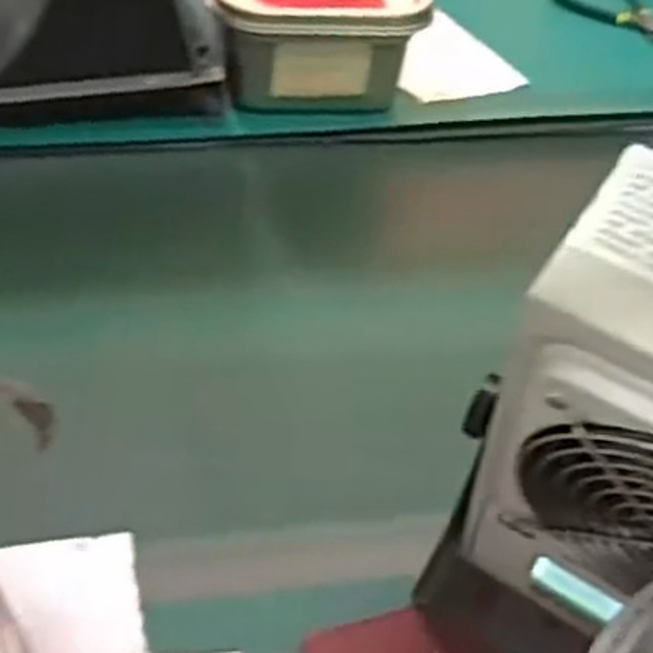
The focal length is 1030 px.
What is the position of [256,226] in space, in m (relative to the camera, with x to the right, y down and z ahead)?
(-0.051, -0.071, 0.732)

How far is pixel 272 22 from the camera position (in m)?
0.768

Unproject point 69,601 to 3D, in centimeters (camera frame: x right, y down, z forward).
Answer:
(-12.0, 12.8, 46.5)

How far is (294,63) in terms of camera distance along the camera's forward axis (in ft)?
2.595

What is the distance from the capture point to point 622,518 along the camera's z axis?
36.6 cm

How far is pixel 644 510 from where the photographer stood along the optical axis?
0.357m

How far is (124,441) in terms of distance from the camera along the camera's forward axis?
0.533 meters

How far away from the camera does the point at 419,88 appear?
89.5cm

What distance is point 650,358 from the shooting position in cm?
31.8

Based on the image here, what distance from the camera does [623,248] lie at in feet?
1.102

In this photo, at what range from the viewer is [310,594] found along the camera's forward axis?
0.502m

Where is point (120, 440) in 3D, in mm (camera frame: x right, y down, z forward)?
(-110, 60, 533)
